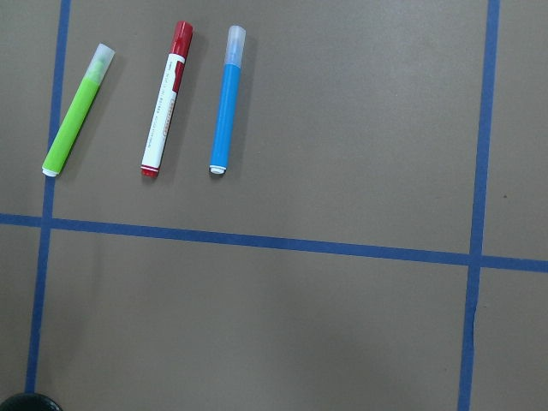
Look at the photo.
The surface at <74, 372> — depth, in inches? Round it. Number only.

15

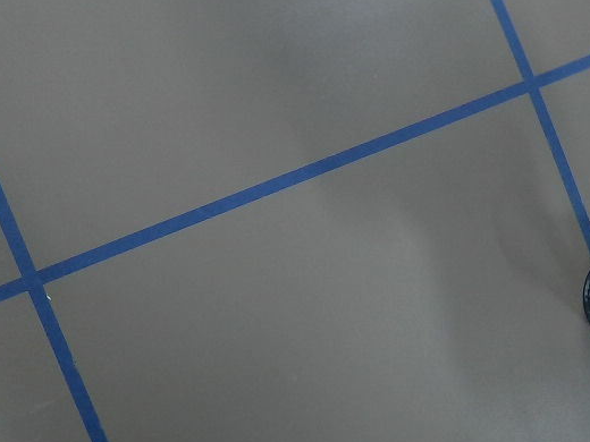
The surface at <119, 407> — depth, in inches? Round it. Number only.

14

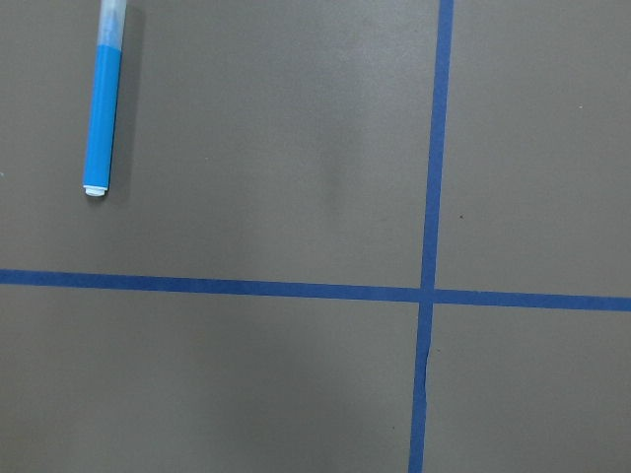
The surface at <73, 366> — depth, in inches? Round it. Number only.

12

